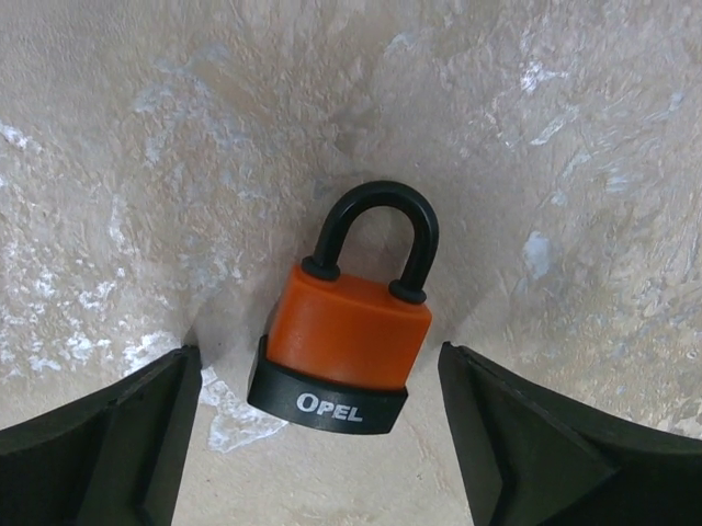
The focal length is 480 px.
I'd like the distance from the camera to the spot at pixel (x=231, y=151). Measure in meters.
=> The spot at pixel (x=231, y=151) sits about 0.125 meters away.
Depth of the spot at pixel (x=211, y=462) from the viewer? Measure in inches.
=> It's 6.7 inches away.
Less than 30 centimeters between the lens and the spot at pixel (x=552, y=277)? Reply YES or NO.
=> YES
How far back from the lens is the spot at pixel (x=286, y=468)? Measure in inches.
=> 6.9 inches or so.
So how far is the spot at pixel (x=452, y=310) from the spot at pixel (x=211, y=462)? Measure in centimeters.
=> Somewhere around 10.3 centimeters.
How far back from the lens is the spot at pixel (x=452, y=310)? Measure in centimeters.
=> 15.4 centimeters from the camera.
